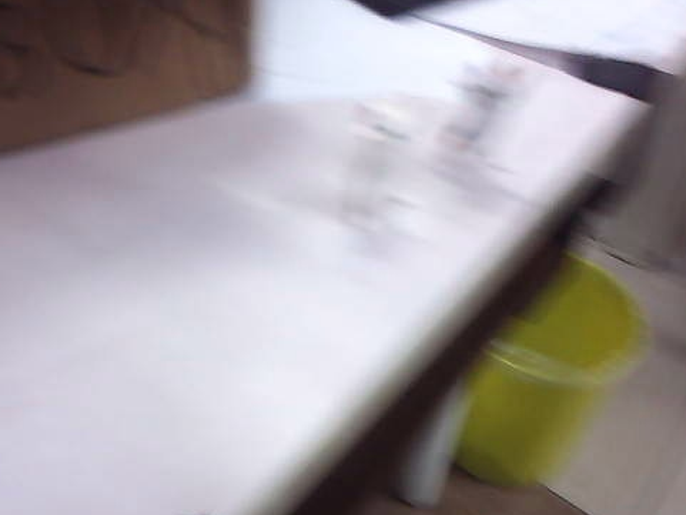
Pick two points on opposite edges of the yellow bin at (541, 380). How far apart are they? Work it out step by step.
True span ≈ 33.5 cm
Edge pixels: (477, 476), (611, 277)
Span in the image = √((611 − 477)² + (476 − 277)²) = 240 px
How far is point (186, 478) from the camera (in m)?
0.206
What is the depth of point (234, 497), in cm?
20.1
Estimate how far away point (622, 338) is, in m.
0.849
